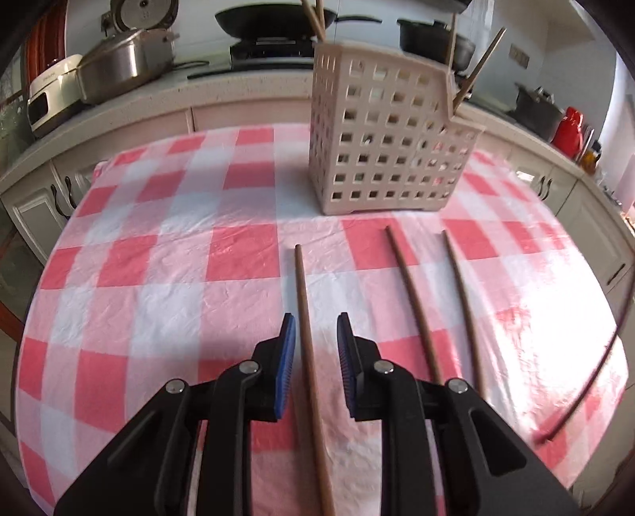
- Compute the depth of the surface at (320, 453) in camera coordinates. Give it in centimeters. A rough figure will do. Answer in JSON.
- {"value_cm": 10}
- When you look at this picture and think about how far things are from the camera, which would you say is nearer, the surface at (109, 201) or the surface at (492, 146)? Answer in JSON.
- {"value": "surface at (109, 201)"}
- Ranking the surface at (267, 163) and the surface at (367, 176) by distance from the camera, which comes out farther? Answer in JSON.
- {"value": "surface at (267, 163)"}
- Which is the more faraway one, the surface at (349, 310) or the surface at (385, 185)? Answer in JSON.
- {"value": "surface at (385, 185)"}
